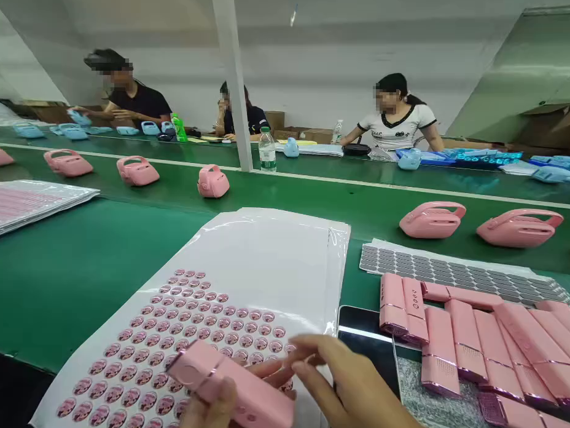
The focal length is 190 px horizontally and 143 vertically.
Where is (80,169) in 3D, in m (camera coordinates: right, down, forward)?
(-0.801, -0.229, 0.777)

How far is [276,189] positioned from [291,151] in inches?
12.27

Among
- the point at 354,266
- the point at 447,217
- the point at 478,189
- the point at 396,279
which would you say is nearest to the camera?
the point at 396,279

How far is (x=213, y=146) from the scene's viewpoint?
132.5 cm

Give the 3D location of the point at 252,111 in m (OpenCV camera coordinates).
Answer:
(-0.234, -0.976, 1.405)

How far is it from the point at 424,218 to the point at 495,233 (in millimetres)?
184

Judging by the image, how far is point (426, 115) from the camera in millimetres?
1222

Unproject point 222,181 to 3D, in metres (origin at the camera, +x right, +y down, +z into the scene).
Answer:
(-0.198, -0.138, 0.619)

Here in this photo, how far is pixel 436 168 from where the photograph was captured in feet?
3.505

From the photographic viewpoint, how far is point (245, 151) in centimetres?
77.9

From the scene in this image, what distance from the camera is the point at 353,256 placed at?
398 mm

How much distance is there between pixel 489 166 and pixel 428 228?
1.100 metres

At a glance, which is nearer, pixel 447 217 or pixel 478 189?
pixel 447 217

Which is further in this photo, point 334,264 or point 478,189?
point 478,189

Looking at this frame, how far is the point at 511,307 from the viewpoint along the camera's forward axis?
25.6cm

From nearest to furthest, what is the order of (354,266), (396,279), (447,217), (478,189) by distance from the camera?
(396,279), (354,266), (447,217), (478,189)

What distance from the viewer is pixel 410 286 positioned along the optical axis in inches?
12.28

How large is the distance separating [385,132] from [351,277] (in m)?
1.463

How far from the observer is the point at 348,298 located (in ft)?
1.073

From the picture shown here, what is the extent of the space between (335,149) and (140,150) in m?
1.590

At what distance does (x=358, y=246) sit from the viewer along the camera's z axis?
0.420 meters

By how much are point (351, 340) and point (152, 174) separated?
857 millimetres

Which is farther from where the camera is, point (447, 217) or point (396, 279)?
point (447, 217)
